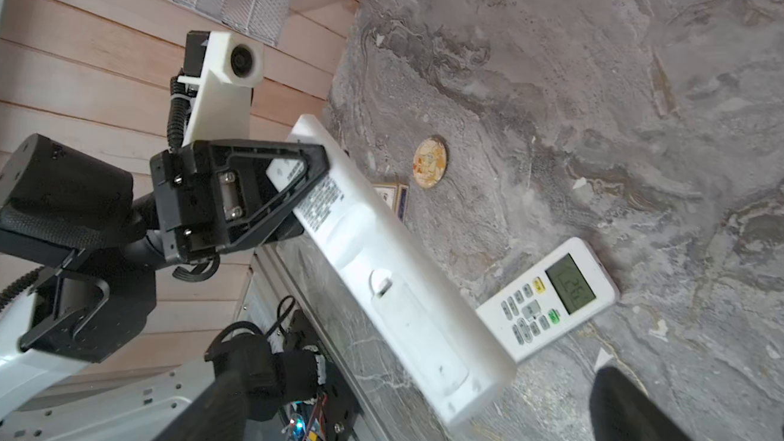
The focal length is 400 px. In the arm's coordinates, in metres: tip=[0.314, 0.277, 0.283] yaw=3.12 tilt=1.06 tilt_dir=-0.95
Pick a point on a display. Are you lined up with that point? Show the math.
Display: pixel (565, 275)
Spot straight below the gripper: (693, 331)
Error right in the picture ≈ -0.080 m
Error up in the picture ≈ 0.037 m
Picture right, in the arm's axes = (cos(yaw), sin(yaw)) = (cos(3.12), sin(3.12)) = (-1.000, 0.022)
Picture up, in the arm's axes = (-sin(yaw), cos(yaw)) = (-0.022, -1.000)
Move = error right * picture right + error up * picture up = -0.080 * (-1.000, 0.022) + 0.037 * (-0.022, -1.000) = (0.079, -0.039) m
New position = tip + move = (0.314, 0.277) + (0.079, -0.039) = (0.393, 0.238) m
Distance to move = sqrt(0.079^2 + (-0.039)^2) = 0.088 m
Lined up (within 0.02 m)? 0.088 >= 0.02, so no
